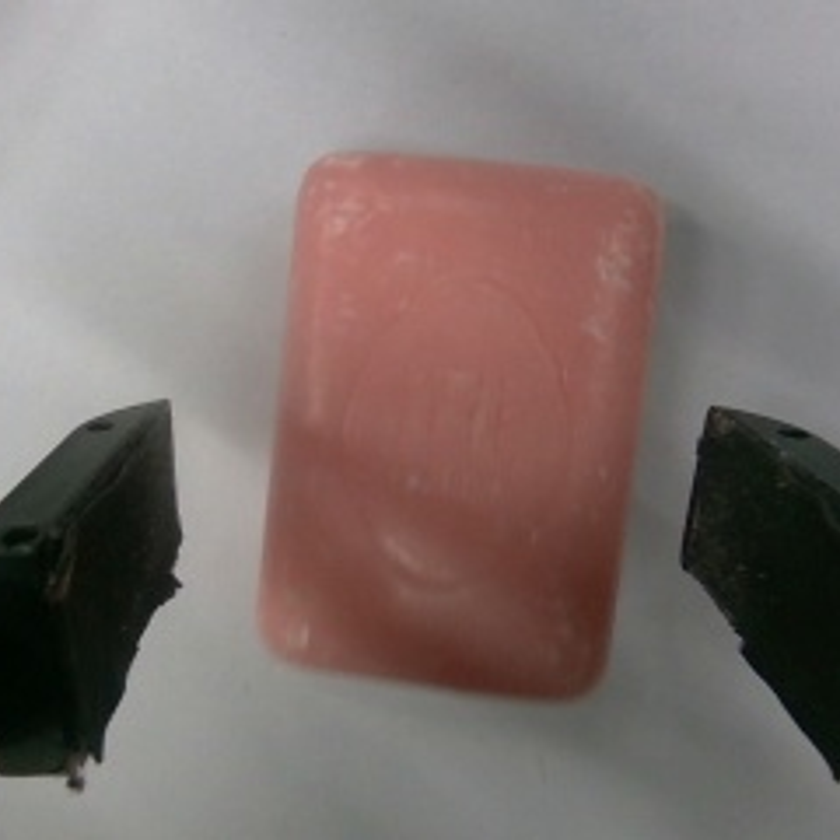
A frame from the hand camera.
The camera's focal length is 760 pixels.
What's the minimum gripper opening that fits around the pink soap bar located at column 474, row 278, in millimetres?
I'd estimate 51mm.
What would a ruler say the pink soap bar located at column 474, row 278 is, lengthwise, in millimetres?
Around 74mm, longest side.
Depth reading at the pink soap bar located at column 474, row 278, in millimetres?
Somewhere near 105mm.
